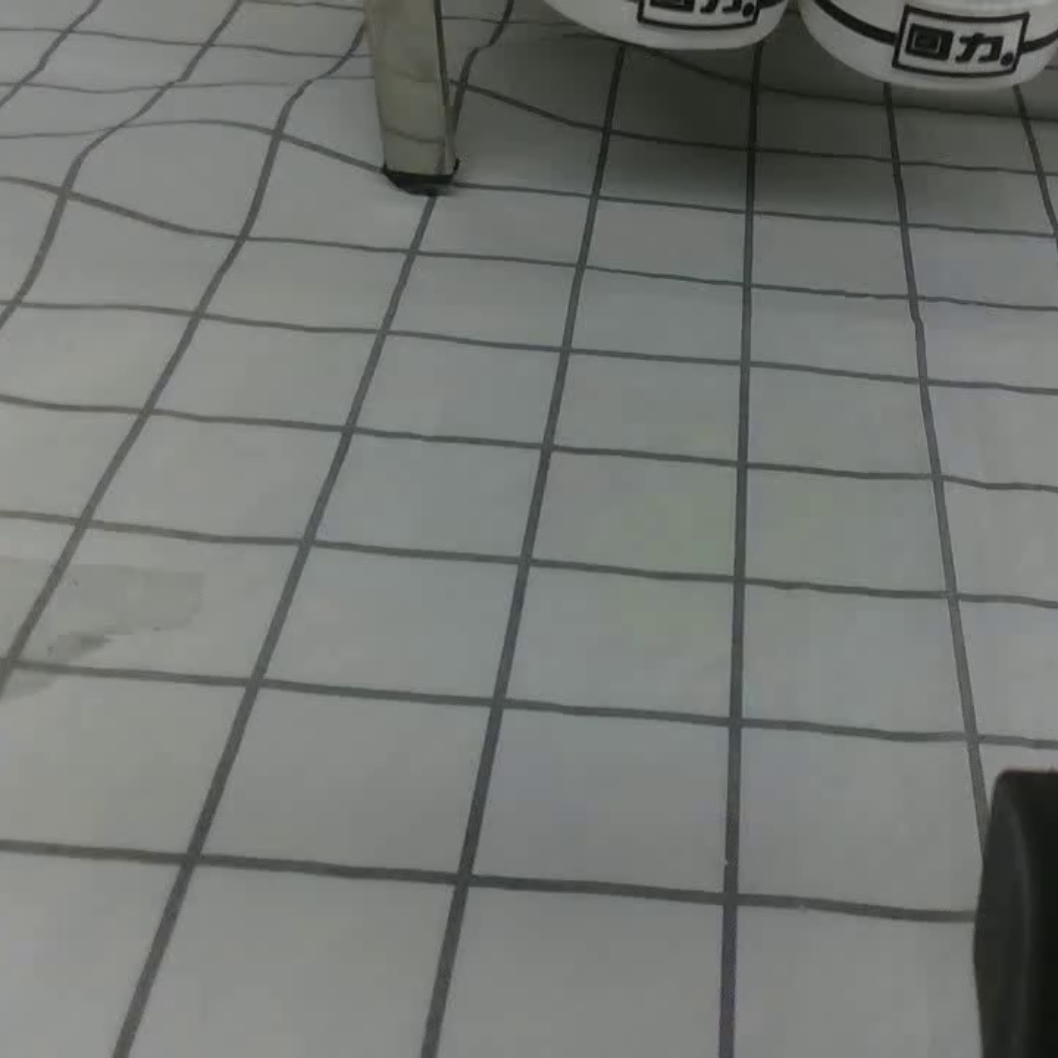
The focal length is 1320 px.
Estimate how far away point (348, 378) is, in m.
0.34
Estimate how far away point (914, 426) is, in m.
0.34
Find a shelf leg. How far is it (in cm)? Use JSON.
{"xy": [412, 88], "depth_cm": 38.2}
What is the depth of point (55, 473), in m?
0.31
